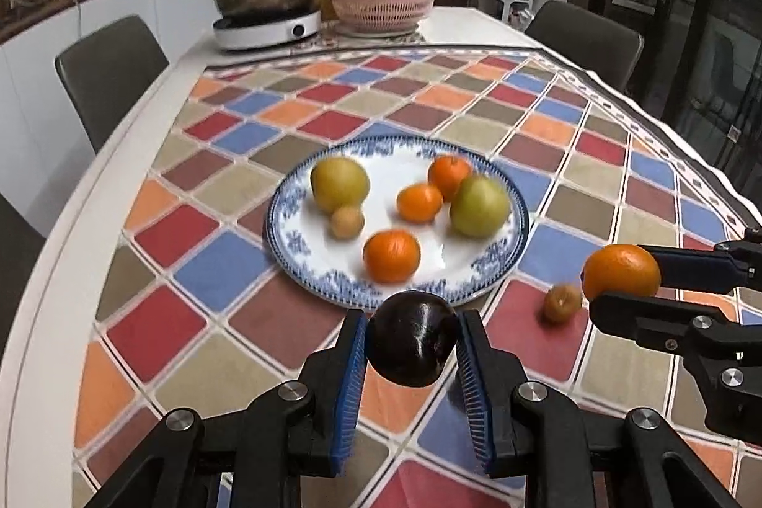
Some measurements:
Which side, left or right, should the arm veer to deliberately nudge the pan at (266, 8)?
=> left
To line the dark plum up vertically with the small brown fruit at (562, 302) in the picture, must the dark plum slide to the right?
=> yes
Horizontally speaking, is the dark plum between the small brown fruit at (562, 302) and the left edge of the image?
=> yes
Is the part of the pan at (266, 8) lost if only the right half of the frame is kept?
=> yes
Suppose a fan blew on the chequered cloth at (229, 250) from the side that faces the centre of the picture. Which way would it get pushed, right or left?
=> left
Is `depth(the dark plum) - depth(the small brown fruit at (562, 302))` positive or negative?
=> negative
